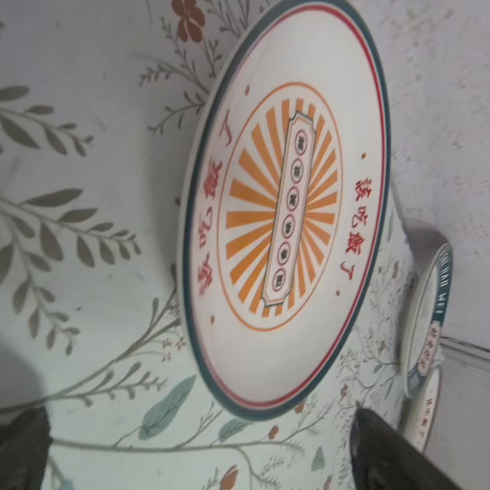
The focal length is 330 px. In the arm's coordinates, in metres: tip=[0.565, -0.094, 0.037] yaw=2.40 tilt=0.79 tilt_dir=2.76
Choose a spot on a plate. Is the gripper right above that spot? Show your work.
Plate: at (285, 188)
Spot straight below the gripper: (126, 373)
Offset right in the image ≈ 0.085 m
Offset up in the image ≈ 0.056 m
Image right, in the arm's axes = (cos(yaw), sin(yaw)) = (cos(2.40), sin(2.40)) = (-0.737, 0.675)
Image up, in the arm's axes = (-sin(yaw), cos(yaw)) = (-0.675, -0.737)
Move = offset right · image right + offset up · image up = 0.085 · (-0.737, 0.675) + 0.056 · (-0.675, -0.737) = (-0.100, 0.016) m
Goal = tip + move = (0.565, -0.094) + (-0.100, 0.016) = (0.465, -0.078) m
Distance to move = √((-0.100)² + 0.016²) = 0.101 m
Lined up (within 0.02 m)? 0.101 ≥ 0.02, so no
